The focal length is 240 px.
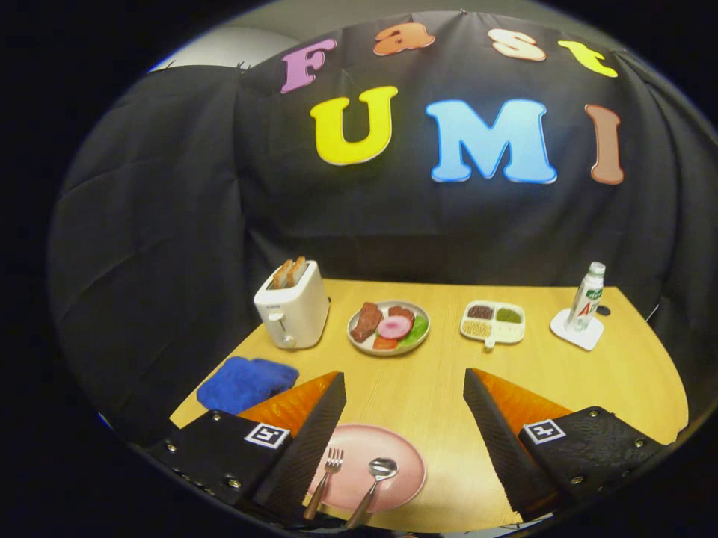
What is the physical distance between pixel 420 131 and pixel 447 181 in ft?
0.573

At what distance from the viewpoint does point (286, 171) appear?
0.664 metres

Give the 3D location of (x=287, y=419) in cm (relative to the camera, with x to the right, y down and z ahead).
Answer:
(-3.8, 7.9, 9.2)

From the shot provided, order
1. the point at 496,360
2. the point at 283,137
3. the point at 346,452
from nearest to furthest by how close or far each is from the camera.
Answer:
the point at 346,452 < the point at 496,360 < the point at 283,137

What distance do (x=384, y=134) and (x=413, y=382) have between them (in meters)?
0.673

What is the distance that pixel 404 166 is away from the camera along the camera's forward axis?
0.577 metres

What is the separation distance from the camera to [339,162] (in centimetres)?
62.4

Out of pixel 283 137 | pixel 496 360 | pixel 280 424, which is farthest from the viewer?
pixel 283 137

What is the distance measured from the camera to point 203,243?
724 millimetres

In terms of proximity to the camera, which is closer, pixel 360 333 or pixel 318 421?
pixel 318 421

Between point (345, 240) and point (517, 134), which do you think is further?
point (345, 240)

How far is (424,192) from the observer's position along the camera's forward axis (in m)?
0.587

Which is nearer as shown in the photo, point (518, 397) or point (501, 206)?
point (518, 397)

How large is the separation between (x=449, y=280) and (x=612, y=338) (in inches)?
20.46

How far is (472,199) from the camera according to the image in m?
0.549

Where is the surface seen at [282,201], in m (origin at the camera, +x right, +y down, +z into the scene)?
(-0.250, -0.242, 0.726)

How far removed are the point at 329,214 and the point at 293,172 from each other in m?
0.188

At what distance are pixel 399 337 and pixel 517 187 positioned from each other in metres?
0.516

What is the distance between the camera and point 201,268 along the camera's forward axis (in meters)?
0.744

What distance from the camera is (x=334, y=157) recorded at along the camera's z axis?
621mm

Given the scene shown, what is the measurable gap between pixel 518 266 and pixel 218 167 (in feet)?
3.067

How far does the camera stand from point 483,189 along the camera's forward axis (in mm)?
528

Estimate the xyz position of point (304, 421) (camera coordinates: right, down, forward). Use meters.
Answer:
(-0.030, 0.079, 0.092)
